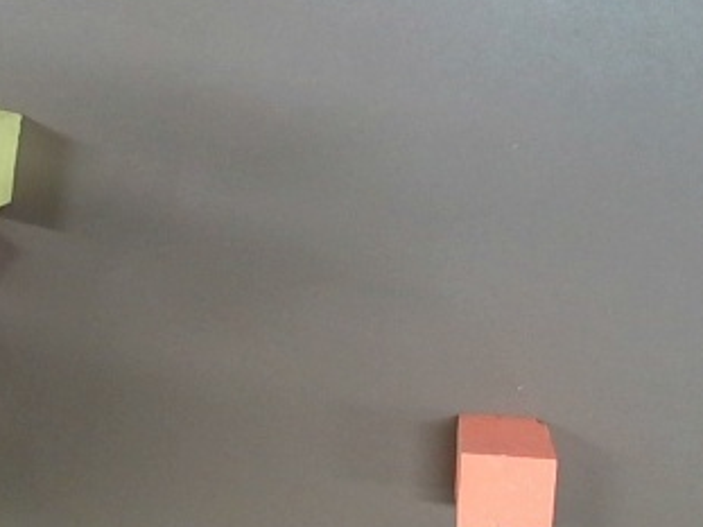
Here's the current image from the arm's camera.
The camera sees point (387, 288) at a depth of 0.60 meters.
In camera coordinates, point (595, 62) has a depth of 0.55 meters.
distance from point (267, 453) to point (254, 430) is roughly 0.02 meters
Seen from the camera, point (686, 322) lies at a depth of 0.59 meters.
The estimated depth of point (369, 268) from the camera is 0.59 meters.
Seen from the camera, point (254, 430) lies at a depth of 0.63 meters.
